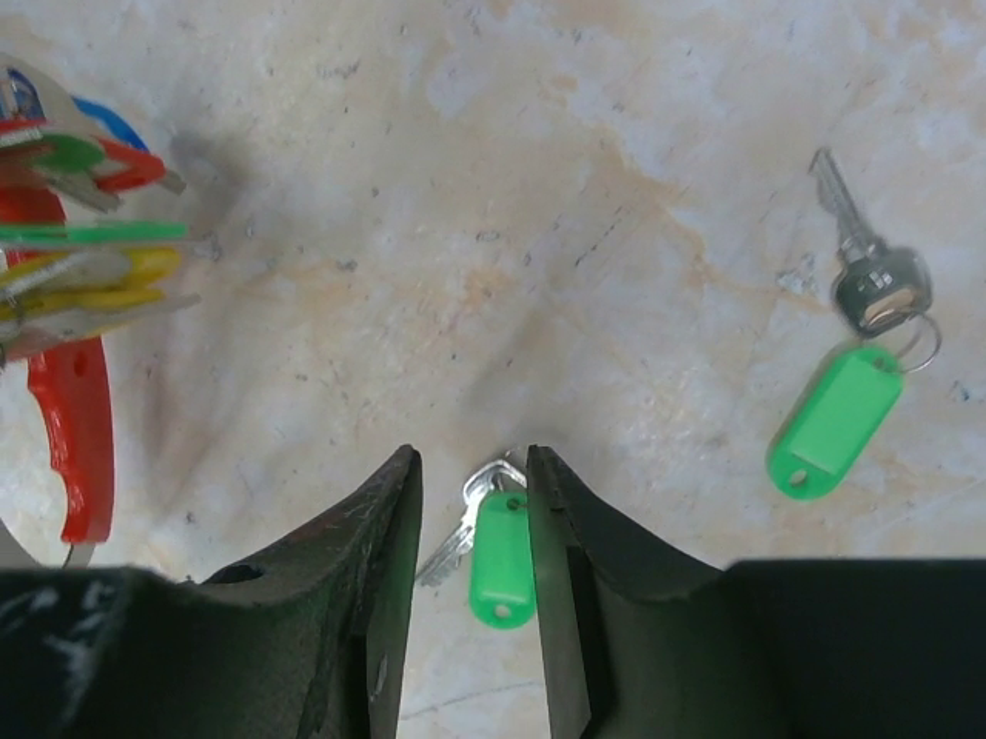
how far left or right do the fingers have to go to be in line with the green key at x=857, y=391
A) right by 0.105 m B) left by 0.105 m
A
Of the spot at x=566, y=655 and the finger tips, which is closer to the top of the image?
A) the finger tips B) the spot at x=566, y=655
A
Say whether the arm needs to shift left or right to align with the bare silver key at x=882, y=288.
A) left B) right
B
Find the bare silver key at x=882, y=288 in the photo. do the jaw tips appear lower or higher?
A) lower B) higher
A
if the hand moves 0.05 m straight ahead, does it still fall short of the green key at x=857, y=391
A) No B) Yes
A
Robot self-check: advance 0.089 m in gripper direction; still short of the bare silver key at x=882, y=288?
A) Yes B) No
B
